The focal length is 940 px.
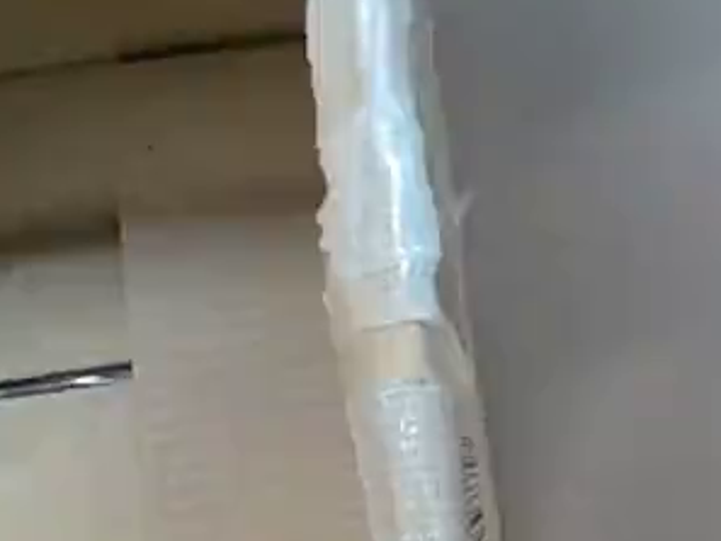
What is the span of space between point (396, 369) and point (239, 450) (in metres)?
0.212

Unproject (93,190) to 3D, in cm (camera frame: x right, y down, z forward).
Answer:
(-9.4, -2.8, 35.9)

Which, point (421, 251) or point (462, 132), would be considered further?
point (462, 132)

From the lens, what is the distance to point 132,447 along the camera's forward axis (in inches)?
13.30

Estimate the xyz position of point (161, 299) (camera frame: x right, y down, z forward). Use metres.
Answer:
(-0.068, 0.011, 0.346)

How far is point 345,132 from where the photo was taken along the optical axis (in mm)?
137

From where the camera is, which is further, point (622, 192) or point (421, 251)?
point (622, 192)

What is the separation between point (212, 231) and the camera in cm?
34.7

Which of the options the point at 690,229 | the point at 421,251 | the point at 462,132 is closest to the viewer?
the point at 421,251

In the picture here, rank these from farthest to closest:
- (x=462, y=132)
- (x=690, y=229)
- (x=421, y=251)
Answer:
(x=462, y=132) > (x=690, y=229) > (x=421, y=251)

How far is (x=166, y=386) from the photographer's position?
0.340 meters

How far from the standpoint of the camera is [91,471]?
0.339 meters

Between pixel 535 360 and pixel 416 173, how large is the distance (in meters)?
0.203

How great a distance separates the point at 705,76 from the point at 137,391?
0.232 metres

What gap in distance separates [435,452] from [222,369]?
0.216m

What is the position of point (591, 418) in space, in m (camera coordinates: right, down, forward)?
(0.080, 0.051, 0.317)

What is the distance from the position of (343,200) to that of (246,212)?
214 mm

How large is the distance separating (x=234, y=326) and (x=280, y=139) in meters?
0.069

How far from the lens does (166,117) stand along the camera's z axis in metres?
0.359

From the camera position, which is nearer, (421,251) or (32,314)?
(421,251)

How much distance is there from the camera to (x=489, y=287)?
1.088ft

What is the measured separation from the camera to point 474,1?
1.162ft

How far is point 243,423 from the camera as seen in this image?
332 millimetres
